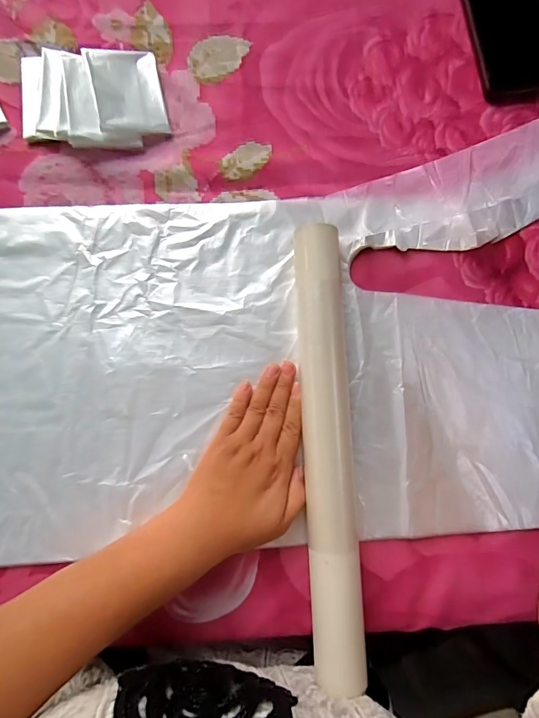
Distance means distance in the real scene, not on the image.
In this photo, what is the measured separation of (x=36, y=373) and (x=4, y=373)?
0.025 m

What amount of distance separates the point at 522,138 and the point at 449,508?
286 millimetres

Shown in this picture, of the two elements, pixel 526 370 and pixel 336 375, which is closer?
pixel 336 375

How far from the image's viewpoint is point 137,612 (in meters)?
0.260

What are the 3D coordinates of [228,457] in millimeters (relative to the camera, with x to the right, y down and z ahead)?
(-33, 79, 315)

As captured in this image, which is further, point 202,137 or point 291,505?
point 202,137

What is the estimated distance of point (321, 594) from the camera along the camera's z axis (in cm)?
30.2

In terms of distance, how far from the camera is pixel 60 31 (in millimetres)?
379

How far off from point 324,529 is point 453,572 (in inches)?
4.98

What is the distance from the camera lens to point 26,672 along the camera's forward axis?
23.4 centimetres

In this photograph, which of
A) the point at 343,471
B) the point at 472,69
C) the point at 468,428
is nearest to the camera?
the point at 343,471

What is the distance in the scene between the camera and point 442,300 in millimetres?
359

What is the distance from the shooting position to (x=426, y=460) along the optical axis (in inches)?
13.33

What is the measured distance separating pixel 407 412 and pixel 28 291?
34.7 cm

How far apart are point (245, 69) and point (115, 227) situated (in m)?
0.203

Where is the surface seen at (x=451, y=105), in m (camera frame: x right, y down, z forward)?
(0.178, -0.249, 0.387)

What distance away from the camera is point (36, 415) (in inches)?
13.04

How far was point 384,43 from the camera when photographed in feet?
1.279

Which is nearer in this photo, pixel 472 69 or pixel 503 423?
pixel 503 423

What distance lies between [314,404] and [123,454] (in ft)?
0.546

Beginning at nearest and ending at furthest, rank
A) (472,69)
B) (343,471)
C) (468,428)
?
(343,471)
(468,428)
(472,69)

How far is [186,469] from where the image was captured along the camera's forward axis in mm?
332

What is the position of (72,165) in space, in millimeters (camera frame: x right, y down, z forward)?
(-182, -179, 363)
